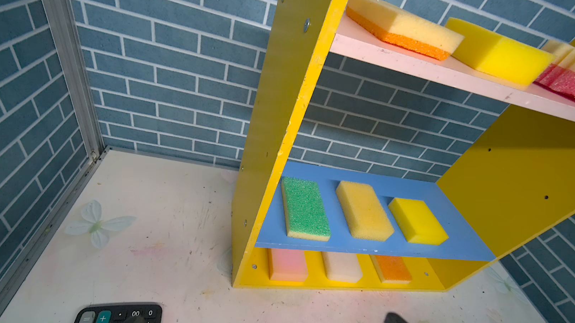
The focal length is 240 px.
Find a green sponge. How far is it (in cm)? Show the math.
Pixel: (304, 208)
Opposite edges: (284, 211), (324, 207)
Size in the image = sqrt((324 - 284)**2 + (211 - 207)**2) = 40 px
True size ~ 7.2 cm
Depth = focal length * true size / size in the image = 240 * 7.2 / 40 = 43.2 cm
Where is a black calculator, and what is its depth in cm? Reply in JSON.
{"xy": [100, 319], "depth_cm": 35.9}
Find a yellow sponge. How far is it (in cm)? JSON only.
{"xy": [421, 227], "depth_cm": 43.3}
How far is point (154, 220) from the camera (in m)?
0.513
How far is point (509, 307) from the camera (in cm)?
59.1
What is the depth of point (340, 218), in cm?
43.9
